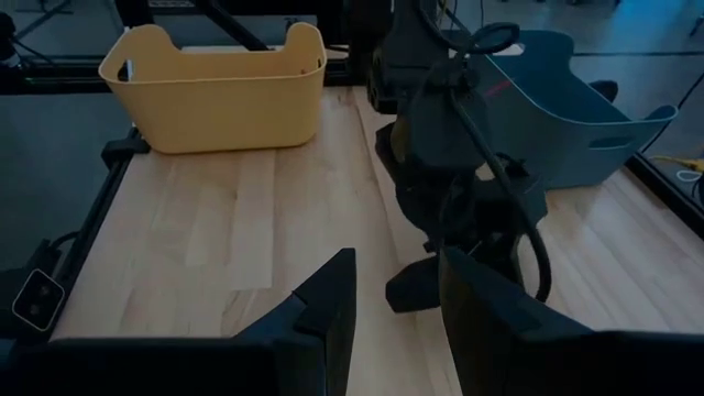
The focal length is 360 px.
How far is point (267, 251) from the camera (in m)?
0.397
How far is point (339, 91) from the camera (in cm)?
65.2
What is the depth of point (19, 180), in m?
0.453
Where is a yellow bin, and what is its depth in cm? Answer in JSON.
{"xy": [211, 100], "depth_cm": 43.9}
